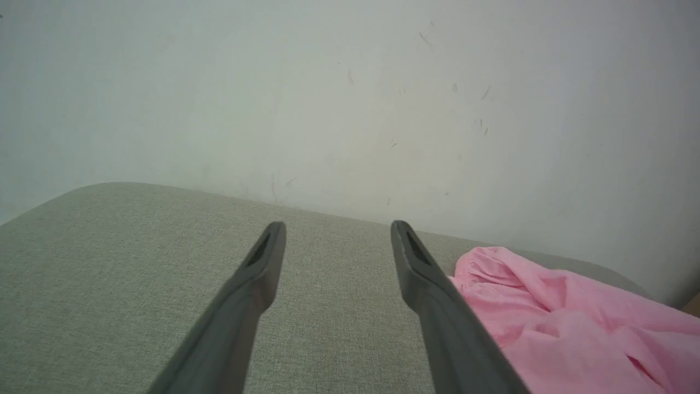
(1) distance from camera to the point at (329,117)? Give it in mm.
Solution: Approximately 543 mm.
(2) Is it the case that the point at (198,284) is closer to the camera than the point at (183,148)?
Solution: Yes.
(3) Depth-wise, the point at (120,163) or the point at (214,27): which comes first?
Solution: The point at (214,27), it seems.
(4) please estimate depth for the point at (542,67)
Give it in mm.
Solution: The camera is 509 mm from the point at (542,67).
(5) Give the depth of the point at (450,73) relative to the camera. Give it in mm.
Solution: 512 mm or so.
